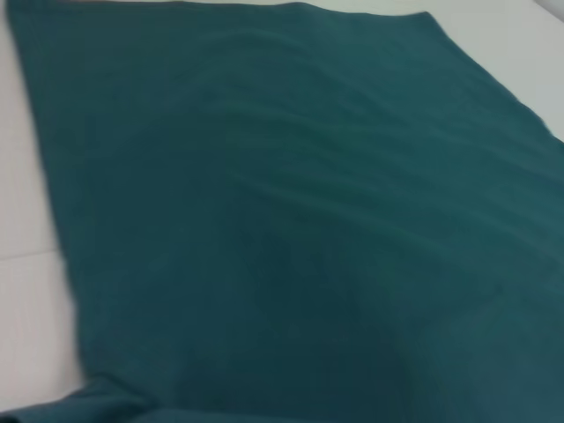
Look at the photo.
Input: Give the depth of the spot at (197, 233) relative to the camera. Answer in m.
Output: around 0.369 meters
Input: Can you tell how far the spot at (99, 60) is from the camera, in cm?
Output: around 48.8 centimeters
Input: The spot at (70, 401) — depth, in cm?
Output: around 27.2 centimeters
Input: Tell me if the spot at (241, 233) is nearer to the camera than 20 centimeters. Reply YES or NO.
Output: NO
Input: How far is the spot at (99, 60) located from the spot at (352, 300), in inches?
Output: around 12.4 inches
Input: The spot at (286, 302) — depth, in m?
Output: around 0.345 meters
